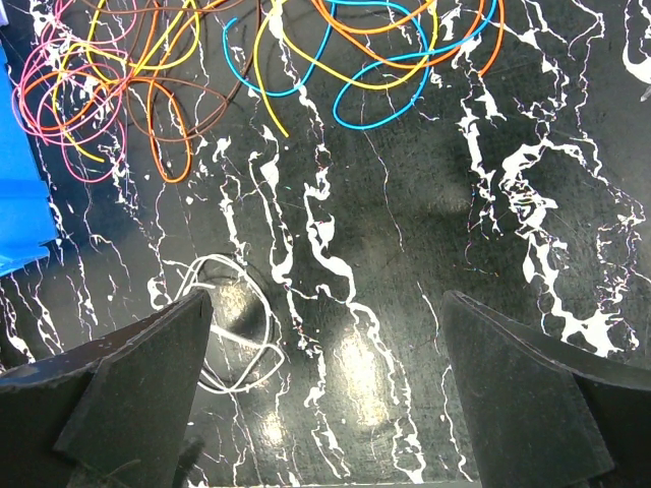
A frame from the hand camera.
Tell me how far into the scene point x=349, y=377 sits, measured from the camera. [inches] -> Its depth is about 11.9 in.
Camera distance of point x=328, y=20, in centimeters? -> About 27.3 cm from the camera.
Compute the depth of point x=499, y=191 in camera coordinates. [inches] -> Estimated at 9.9 in.
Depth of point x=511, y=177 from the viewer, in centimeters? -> The camera is 24.7 cm from point x=511, y=177.
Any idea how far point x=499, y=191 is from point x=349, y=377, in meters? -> The distance is about 0.171 m.
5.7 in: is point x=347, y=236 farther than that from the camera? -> Yes
